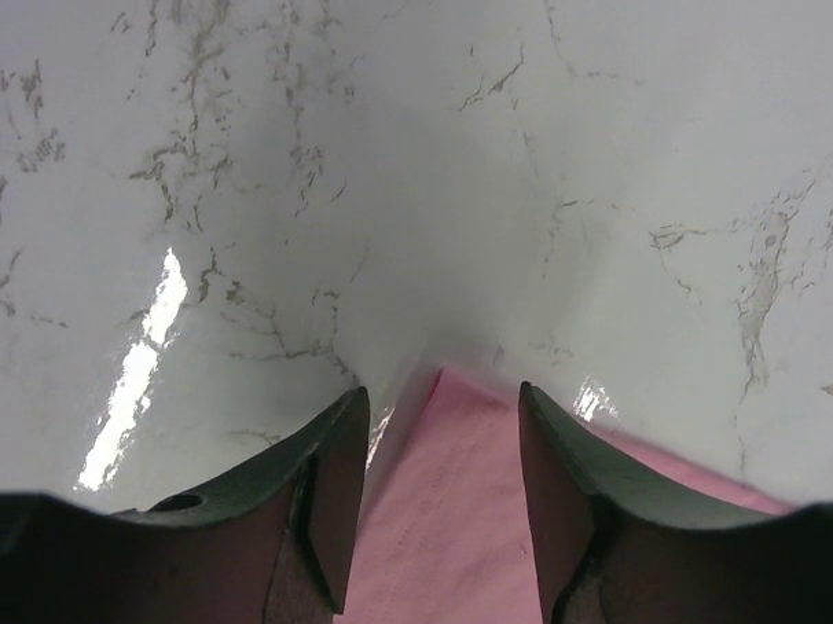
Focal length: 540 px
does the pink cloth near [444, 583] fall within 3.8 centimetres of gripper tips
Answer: nope
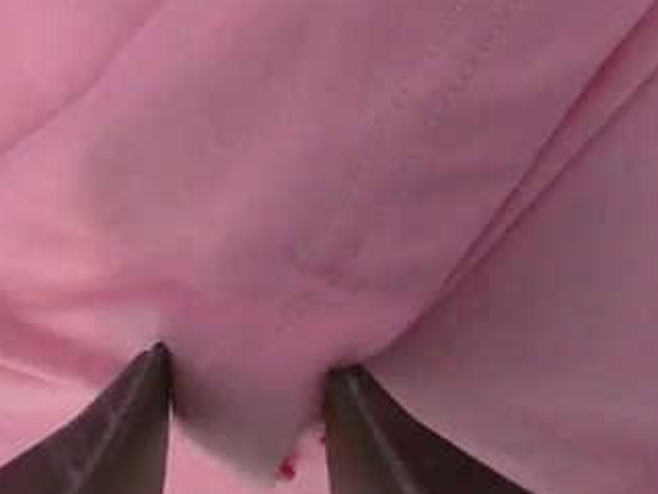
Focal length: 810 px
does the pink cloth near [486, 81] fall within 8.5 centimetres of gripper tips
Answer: yep
